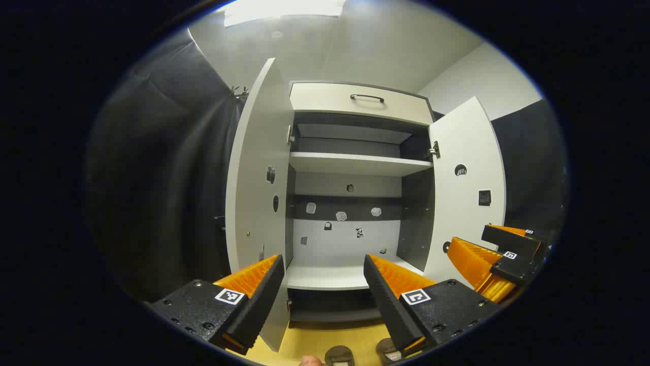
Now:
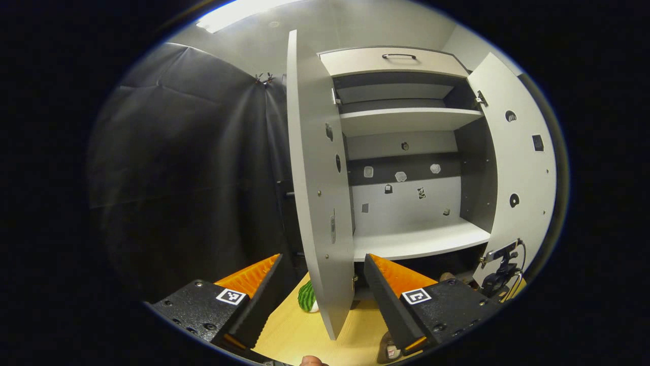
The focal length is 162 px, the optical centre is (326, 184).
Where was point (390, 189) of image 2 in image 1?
[329, 226]
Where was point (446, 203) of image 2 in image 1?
[383, 243]
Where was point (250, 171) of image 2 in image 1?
[199, 187]
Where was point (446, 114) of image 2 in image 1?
[393, 164]
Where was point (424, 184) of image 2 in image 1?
[363, 225]
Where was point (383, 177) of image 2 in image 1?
[324, 214]
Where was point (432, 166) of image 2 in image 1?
[373, 210]
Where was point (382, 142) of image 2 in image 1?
[328, 180]
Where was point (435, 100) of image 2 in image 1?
[391, 145]
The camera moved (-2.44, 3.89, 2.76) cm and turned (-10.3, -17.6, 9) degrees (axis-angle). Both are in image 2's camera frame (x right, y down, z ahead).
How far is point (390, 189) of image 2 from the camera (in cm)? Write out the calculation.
Same point in image 1: (329, 226)
Lens distortion: too large to triangulate
Depth by eye ≈ 63.6 cm
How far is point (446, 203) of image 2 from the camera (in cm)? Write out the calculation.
Same point in image 1: (383, 243)
Lens distortion: too large to triangulate
Depth by eye ≈ 56.9 cm
